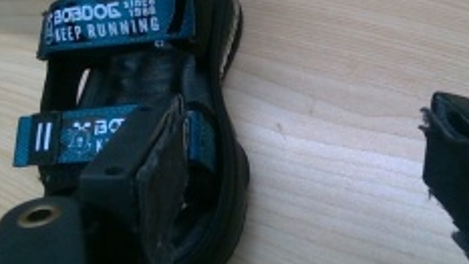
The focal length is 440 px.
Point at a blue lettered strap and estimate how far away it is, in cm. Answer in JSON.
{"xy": [137, 15], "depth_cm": 15.3}
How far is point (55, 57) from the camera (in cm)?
17.5
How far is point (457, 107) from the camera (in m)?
0.093
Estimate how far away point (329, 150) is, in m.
0.205
